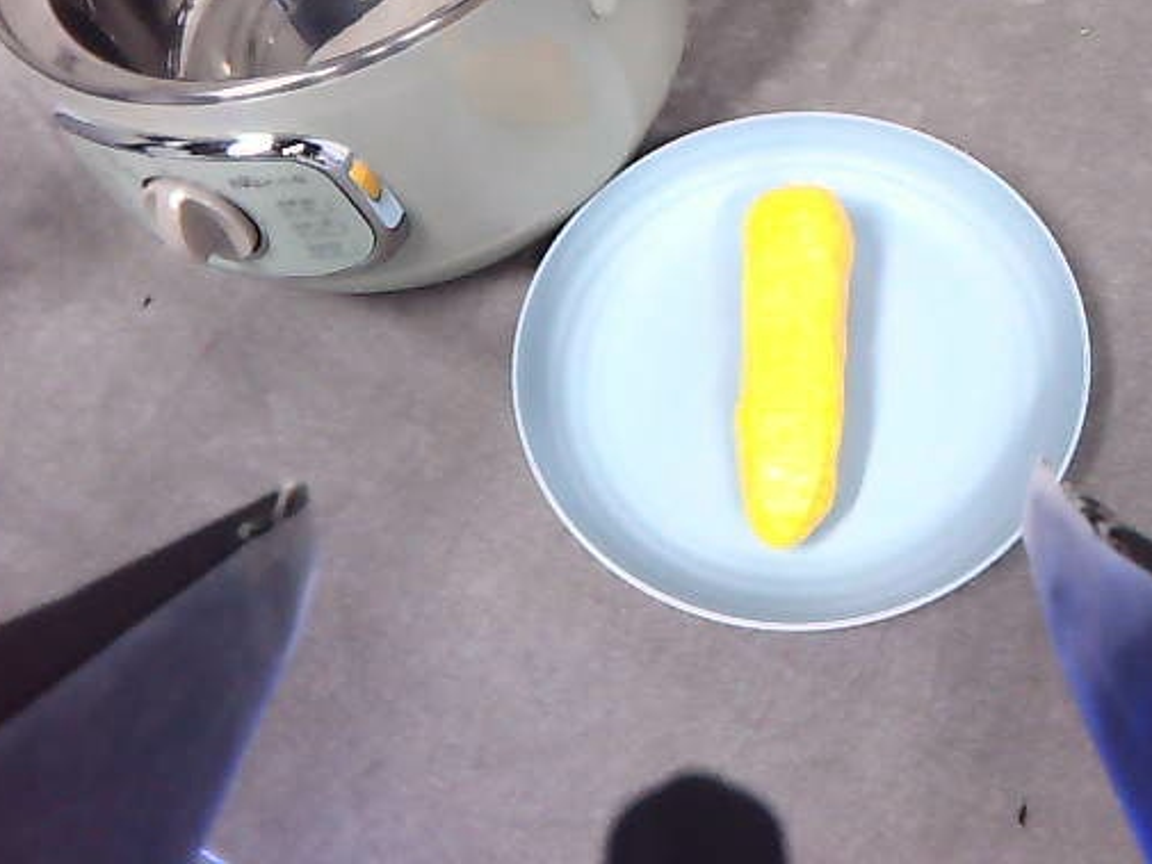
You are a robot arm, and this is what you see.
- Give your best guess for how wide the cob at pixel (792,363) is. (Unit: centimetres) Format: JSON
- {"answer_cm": 3.5}
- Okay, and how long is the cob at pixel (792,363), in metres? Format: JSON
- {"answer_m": 0.128}
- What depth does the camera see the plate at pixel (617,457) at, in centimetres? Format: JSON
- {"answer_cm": 37.1}
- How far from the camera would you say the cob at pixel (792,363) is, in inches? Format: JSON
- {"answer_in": 13.6}
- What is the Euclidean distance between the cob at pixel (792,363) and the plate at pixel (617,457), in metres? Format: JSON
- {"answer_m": 0.075}
